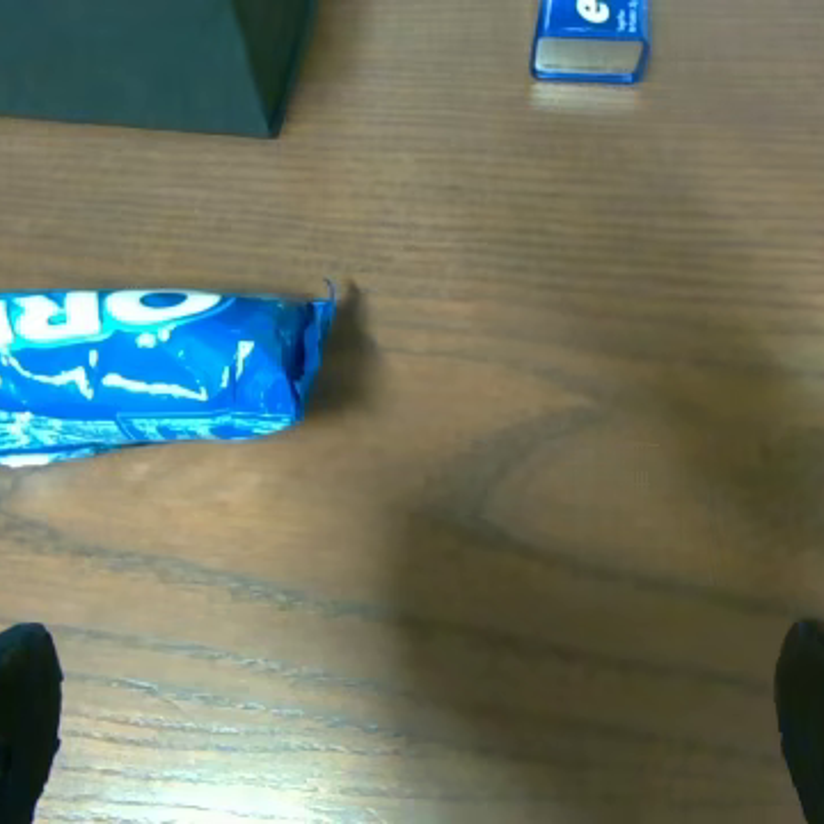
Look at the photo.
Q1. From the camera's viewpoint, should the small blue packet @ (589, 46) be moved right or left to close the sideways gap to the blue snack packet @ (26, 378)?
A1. left

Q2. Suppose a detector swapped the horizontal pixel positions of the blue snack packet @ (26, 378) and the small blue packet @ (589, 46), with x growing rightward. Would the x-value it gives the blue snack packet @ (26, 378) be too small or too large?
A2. too large

